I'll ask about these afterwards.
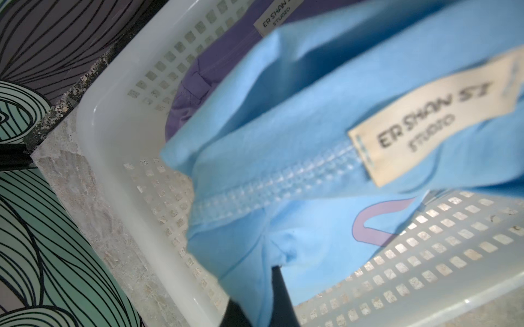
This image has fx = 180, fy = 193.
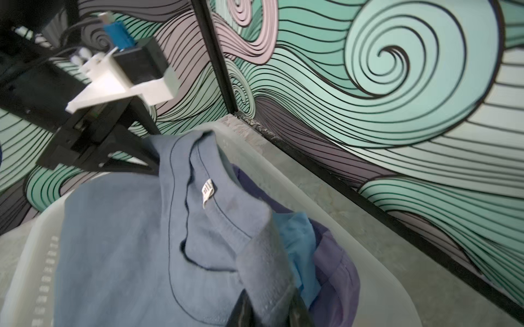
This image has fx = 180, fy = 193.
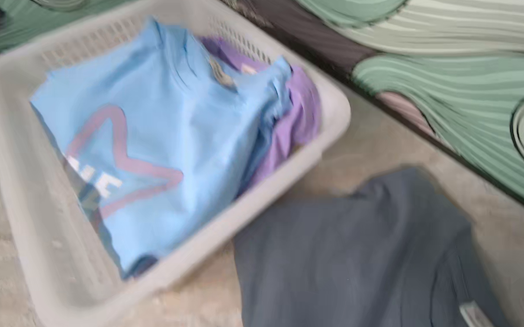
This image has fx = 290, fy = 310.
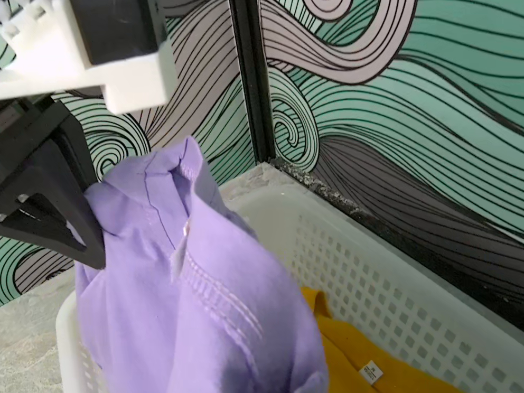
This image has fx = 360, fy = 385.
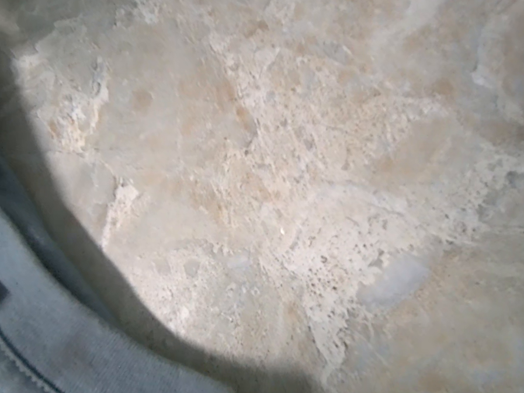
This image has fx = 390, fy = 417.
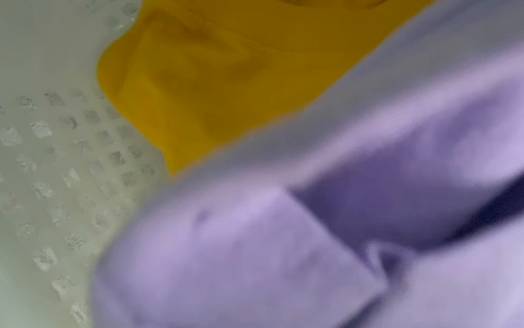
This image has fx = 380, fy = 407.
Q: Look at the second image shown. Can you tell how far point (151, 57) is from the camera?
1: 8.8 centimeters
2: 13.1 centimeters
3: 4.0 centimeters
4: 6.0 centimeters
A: 2
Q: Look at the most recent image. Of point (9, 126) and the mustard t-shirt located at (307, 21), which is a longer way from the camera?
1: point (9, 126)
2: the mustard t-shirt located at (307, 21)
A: 2
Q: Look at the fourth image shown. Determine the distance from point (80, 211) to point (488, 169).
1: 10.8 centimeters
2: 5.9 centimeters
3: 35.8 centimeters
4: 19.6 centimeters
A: 3
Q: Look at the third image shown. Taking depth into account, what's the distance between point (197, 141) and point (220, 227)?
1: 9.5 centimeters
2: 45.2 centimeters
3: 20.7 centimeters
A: 1
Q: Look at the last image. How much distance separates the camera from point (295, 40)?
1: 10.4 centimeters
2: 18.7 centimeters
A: 2
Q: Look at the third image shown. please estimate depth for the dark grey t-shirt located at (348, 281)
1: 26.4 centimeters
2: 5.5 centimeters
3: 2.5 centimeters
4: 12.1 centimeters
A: 1
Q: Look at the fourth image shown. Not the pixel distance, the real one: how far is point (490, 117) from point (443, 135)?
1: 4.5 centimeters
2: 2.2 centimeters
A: 1
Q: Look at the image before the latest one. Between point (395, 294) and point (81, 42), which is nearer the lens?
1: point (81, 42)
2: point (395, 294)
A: 2
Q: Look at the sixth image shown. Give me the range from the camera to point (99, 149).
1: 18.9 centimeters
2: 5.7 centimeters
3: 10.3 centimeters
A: 1
